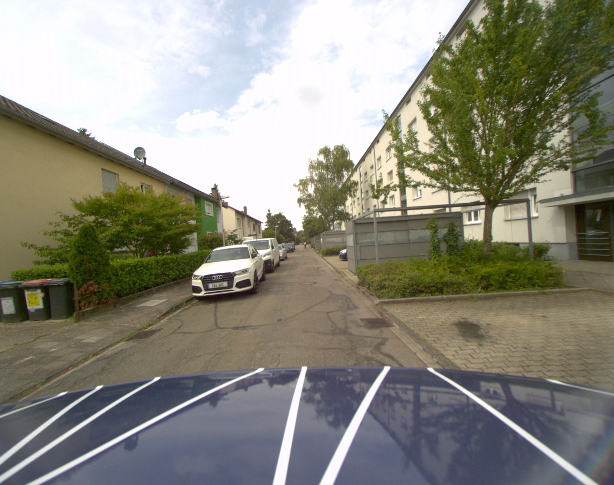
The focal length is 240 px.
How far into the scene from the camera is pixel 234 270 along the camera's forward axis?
6980 mm

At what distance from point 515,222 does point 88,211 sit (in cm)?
1794

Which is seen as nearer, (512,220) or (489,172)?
(489,172)

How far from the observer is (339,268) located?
13886 mm

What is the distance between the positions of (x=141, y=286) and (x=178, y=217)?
166 inches

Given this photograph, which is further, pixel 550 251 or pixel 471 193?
pixel 550 251

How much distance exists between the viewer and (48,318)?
543 cm

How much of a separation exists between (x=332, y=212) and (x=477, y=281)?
97.4 ft

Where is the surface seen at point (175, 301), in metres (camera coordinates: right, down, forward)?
(-4.09, 1.83, 7.54)

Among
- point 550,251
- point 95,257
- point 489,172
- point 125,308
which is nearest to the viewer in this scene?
point 489,172

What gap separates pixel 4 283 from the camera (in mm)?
6030

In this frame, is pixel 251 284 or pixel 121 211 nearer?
pixel 251 284

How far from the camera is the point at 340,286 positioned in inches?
347

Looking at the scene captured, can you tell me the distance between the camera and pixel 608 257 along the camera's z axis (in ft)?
28.8

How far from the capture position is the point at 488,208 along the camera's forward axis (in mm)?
6583

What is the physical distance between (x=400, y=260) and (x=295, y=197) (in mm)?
30615

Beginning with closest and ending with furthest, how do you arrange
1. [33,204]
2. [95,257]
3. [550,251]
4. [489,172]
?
1. [489,172]
2. [95,257]
3. [33,204]
4. [550,251]

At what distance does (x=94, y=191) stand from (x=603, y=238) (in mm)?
20413

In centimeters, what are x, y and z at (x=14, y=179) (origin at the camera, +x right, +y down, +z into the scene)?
(-908, -195, 751)

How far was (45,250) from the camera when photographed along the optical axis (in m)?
8.28

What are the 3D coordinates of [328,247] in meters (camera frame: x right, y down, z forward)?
(1.99, 0.49, 23.18)

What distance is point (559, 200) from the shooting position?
991cm

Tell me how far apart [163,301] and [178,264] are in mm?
2508
